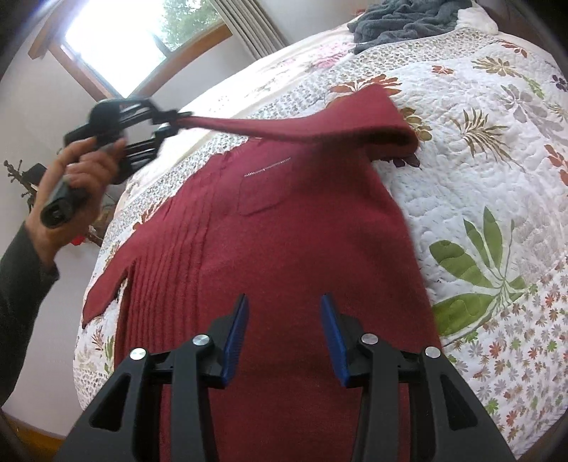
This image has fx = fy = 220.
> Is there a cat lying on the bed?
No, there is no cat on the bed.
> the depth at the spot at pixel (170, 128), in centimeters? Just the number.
23.7
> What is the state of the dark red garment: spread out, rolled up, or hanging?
Spread out
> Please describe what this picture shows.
A dark red garment lies on a bed covered with a floral-patterned bedspread, while a hand at the left holds a dark device near it and two gripper fingers extend from the bottom edge.
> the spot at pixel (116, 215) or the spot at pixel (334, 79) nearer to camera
spot at pixel (334, 79)
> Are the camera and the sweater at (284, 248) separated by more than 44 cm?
no
